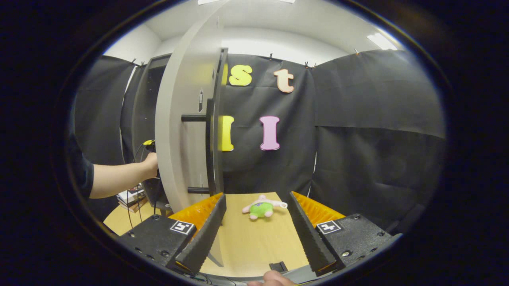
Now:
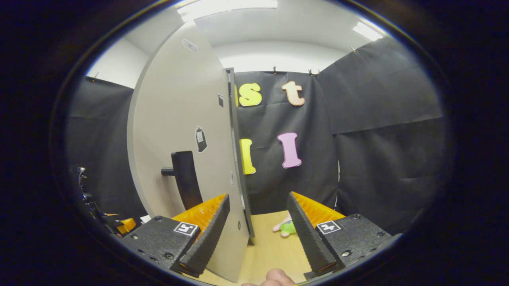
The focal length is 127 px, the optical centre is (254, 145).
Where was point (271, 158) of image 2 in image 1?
[250, 138]
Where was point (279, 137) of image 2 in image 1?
[261, 119]
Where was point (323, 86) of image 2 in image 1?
[315, 79]
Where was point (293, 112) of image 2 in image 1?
[280, 97]
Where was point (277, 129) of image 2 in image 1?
[261, 111]
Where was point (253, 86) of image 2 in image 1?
[246, 68]
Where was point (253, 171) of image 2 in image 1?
[231, 148]
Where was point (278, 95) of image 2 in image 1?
[268, 79]
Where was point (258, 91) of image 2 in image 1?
[249, 73]
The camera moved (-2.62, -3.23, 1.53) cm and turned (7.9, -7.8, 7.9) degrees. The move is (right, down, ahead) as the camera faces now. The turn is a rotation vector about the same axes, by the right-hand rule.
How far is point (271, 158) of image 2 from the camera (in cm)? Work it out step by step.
Match in image 1: (250, 138)
Lens distortion: small
Without the rotation = (250, 138) rotated by (-7.9, 7.8, -7.9) degrees = (268, 155)
Shift in x = 268 - 271 = -3 px, too small to triangulate
Estimated depth: about 88.4 cm
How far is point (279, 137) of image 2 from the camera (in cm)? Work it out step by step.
Match in image 1: (261, 119)
Lens distortion: small
Without the rotation = (261, 119) rotated by (-7.9, 7.8, -7.9) degrees = (276, 135)
Shift in x = 276 - 279 = -3 px, too small to triangulate
Estimated depth: about 89.1 cm
